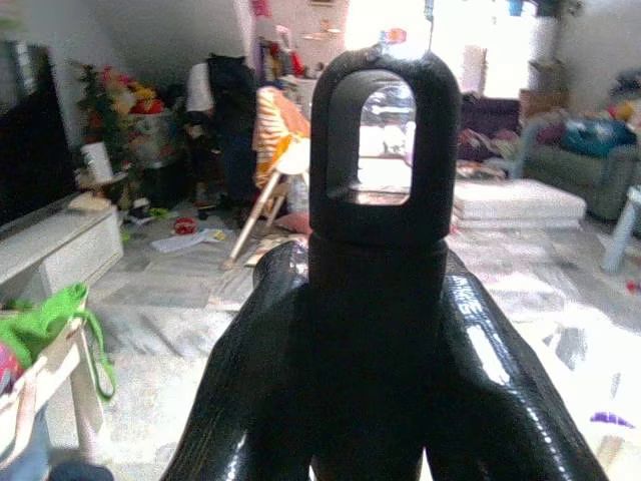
greater camera distance (the surface at (500,325), the surface at (619,418))	The surface at (619,418)
nearer to lens (the surface at (78,425) / the surface at (405,279))	The surface at (405,279)
the surface at (314,125) z-depth	0.07m
